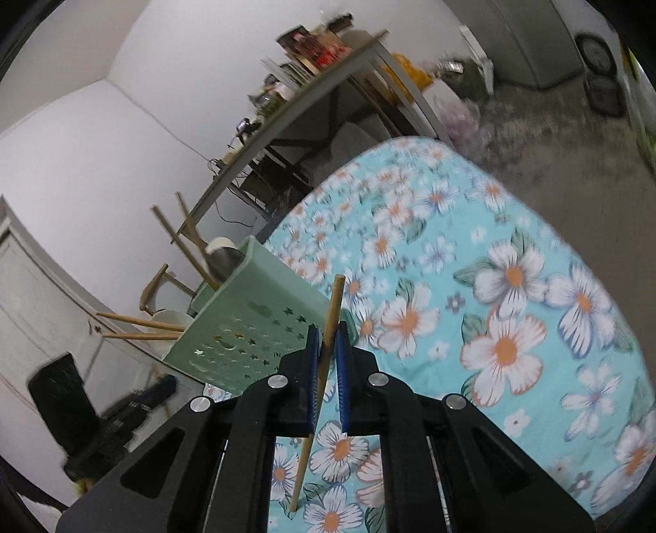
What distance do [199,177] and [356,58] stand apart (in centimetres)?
192.2

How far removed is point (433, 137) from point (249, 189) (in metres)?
1.240

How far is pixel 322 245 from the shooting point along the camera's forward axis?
422 mm

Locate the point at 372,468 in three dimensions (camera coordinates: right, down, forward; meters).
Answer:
(0.037, 0.155, 0.151)

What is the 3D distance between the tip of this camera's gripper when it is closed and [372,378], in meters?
0.051

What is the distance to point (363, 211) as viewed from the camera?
0.385 metres

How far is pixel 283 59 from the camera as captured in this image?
55.25 inches

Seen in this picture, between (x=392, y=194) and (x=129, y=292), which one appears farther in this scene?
(x=129, y=292)

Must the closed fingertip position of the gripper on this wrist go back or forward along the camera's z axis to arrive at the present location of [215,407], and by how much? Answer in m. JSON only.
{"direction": "back", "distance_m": 0.062}

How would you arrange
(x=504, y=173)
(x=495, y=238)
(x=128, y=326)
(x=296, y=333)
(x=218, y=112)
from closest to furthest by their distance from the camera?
(x=495, y=238)
(x=296, y=333)
(x=504, y=173)
(x=128, y=326)
(x=218, y=112)

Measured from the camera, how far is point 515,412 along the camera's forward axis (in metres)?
0.107

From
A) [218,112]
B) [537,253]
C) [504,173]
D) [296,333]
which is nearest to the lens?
[537,253]

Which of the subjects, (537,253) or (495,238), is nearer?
(537,253)

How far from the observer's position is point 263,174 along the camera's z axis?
65.75 inches

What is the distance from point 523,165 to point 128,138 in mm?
2746

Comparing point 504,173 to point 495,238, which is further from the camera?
point 504,173

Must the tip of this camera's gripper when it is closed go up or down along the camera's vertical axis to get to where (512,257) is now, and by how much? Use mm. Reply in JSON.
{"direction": "up", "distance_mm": 48}

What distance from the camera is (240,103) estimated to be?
1.703m

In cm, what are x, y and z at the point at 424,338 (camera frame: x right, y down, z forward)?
(8.4, 5.7, 19.8)

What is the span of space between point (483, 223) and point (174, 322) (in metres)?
0.377

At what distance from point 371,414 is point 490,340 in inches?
5.29

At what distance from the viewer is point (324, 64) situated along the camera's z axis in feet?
2.791

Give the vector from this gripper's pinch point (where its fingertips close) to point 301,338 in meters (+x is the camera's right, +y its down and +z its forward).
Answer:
(-0.025, 0.032, 0.122)

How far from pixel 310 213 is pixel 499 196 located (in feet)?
1.227

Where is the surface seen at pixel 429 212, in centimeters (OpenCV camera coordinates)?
(12.2, -6.8, 27.2)

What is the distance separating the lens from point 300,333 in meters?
0.245

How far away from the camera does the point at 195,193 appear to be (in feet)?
6.151
